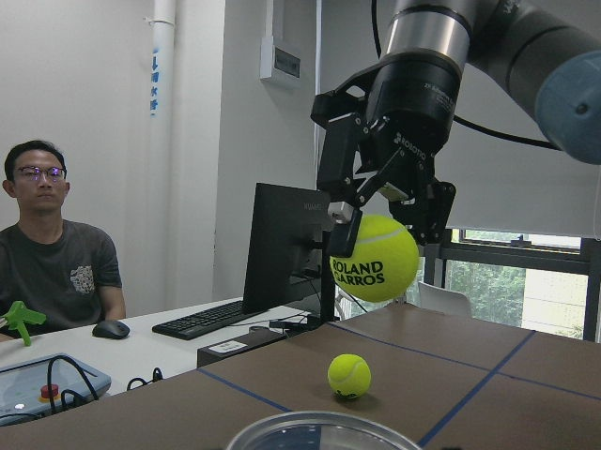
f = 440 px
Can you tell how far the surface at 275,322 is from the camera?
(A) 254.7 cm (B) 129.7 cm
(B) 129.7 cm
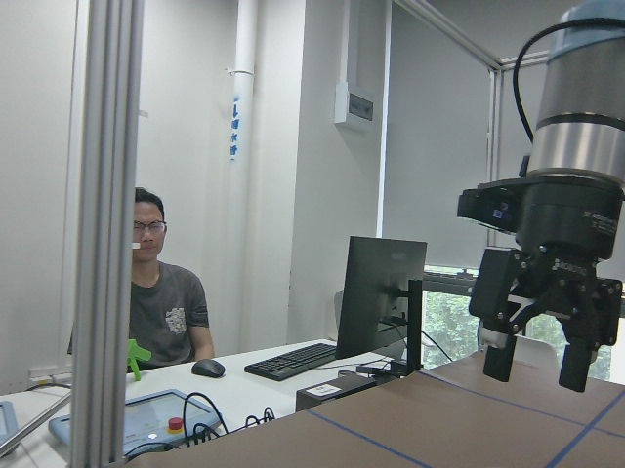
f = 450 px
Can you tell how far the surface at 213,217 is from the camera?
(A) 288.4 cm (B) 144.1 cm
(A) 288.4 cm
